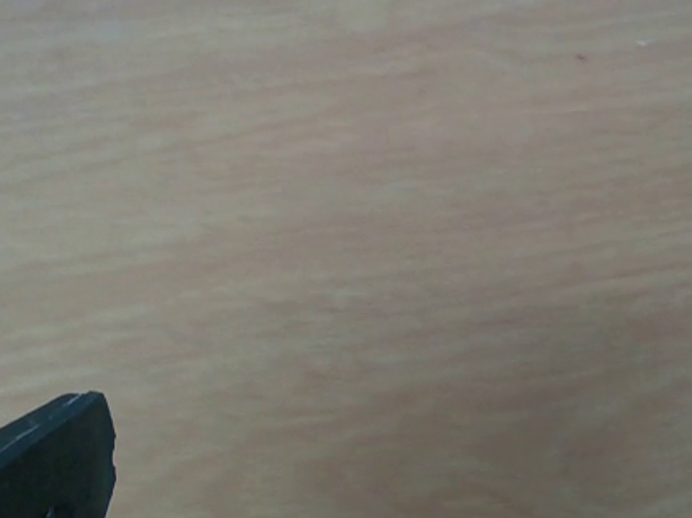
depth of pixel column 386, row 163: 11.1 inches
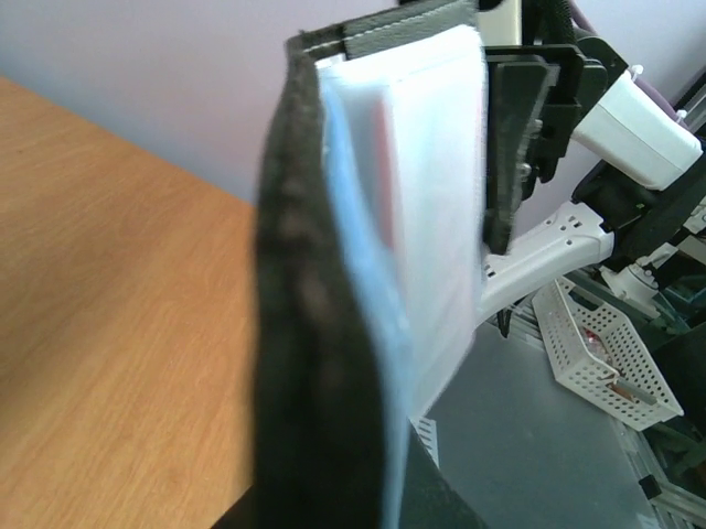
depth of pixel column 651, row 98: 14.2 inches
